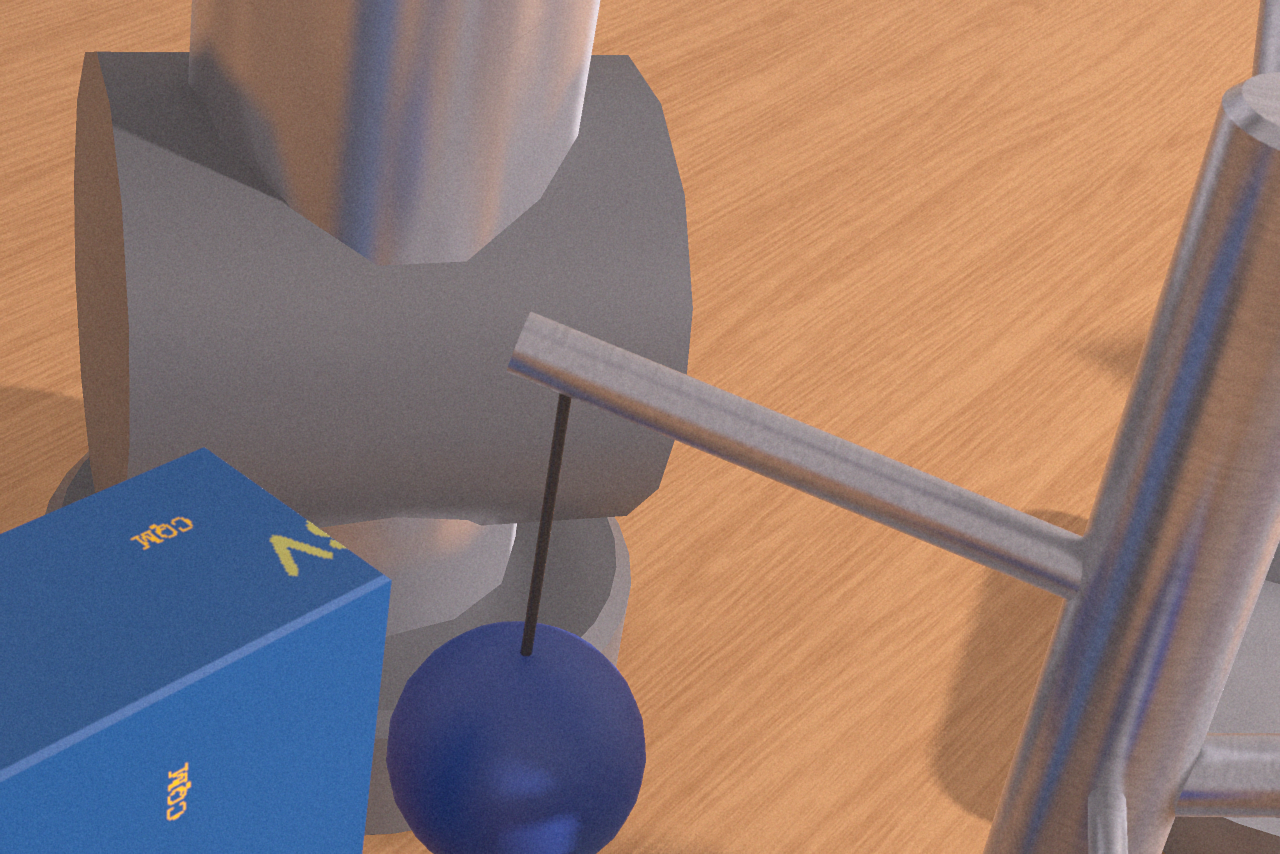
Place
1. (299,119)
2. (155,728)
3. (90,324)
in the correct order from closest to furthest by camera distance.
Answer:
1. (155,728)
2. (299,119)
3. (90,324)

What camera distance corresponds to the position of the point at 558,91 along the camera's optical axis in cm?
41.9

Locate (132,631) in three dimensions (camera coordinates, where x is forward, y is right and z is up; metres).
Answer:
(0.274, -0.063, -0.025)

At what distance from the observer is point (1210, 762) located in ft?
1.101

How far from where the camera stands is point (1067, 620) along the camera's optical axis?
32.6 centimetres

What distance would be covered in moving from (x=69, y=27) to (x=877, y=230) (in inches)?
11.58

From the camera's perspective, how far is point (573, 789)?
348mm

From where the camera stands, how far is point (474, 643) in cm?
35.8

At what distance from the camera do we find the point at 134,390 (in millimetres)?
409

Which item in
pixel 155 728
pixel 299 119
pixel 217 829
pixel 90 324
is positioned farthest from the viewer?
pixel 90 324

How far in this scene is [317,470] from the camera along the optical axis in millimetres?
432

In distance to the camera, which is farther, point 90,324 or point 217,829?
point 90,324

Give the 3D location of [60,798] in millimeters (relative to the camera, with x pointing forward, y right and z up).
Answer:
(260, -68, -44)

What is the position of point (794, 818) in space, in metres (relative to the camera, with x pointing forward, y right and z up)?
(0.497, 0.035, -0.088)

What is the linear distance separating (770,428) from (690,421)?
1.2 cm

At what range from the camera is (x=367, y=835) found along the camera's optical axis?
0.473 m

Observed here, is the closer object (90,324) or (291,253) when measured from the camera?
(291,253)

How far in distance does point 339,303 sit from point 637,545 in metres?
0.175

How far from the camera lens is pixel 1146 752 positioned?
32.5 centimetres

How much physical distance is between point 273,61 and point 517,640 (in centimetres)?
12.0

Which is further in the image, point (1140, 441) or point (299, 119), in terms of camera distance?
point (299, 119)

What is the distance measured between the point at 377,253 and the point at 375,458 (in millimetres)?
42

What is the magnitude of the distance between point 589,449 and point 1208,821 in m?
0.166
